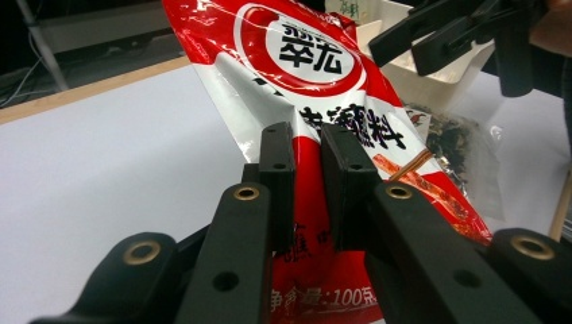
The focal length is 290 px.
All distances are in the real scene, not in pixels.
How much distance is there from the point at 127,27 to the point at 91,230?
1711 mm

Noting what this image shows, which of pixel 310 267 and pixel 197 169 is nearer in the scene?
pixel 310 267

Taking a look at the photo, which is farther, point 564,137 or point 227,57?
point 564,137

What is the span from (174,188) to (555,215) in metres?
0.380

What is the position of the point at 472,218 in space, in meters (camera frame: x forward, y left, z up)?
(0.144, -0.093, -0.028)

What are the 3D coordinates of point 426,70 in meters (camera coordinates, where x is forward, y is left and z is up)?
(0.200, -0.098, 0.063)

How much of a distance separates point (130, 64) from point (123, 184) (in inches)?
74.91

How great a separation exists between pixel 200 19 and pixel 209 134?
22.0 centimetres

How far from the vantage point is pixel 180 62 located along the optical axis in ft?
1.715

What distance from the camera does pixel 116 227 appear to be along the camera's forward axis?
24.4 centimetres

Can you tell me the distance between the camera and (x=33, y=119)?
0.347m

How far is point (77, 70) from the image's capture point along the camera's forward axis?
1.727 m

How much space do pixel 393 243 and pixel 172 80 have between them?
44.1 centimetres

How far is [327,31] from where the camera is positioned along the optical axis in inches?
6.43

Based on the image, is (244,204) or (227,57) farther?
(227,57)

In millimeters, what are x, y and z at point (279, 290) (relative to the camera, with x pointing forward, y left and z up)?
(102, 2, -45)

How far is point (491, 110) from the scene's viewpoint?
0.436 metres

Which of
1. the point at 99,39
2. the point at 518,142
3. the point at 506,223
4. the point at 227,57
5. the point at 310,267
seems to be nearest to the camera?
the point at 310,267

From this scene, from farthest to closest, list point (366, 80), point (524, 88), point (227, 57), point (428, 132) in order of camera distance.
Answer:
point (428, 132) > point (524, 88) > point (366, 80) > point (227, 57)

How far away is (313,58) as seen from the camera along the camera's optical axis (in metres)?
0.154

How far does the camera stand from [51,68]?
1.391 meters

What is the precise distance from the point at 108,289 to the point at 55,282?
0.215 m

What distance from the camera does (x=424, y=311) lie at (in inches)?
2.06
